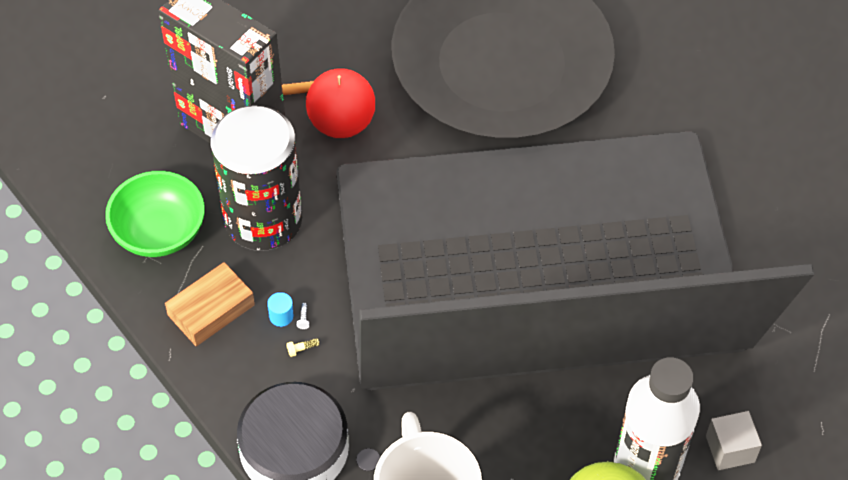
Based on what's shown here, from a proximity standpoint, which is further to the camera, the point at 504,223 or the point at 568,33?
the point at 568,33

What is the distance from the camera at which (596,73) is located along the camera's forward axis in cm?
150.3

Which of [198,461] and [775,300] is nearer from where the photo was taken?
[775,300]

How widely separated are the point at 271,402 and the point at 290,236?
170 millimetres

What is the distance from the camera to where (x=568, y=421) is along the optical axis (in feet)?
4.390

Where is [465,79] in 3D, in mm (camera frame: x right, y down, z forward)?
(37, -144, 1516)

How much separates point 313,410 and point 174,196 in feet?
0.824

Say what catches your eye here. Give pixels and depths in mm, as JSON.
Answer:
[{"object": "cylinder", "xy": [280, 309], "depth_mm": 1367}, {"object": "mug", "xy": [426, 456], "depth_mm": 1236}]

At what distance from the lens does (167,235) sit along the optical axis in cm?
142.4

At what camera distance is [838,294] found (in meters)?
1.403

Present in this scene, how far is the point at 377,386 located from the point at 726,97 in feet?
1.401

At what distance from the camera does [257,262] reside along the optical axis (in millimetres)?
1415

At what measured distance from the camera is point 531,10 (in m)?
1.556

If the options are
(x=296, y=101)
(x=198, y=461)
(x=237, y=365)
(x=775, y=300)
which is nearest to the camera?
(x=775, y=300)

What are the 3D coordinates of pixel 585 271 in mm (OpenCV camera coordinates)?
(133, 26, 1398)

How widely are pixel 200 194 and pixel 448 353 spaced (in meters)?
0.282

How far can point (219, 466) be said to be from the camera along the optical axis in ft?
7.498

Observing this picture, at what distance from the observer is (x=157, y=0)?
1.568 meters
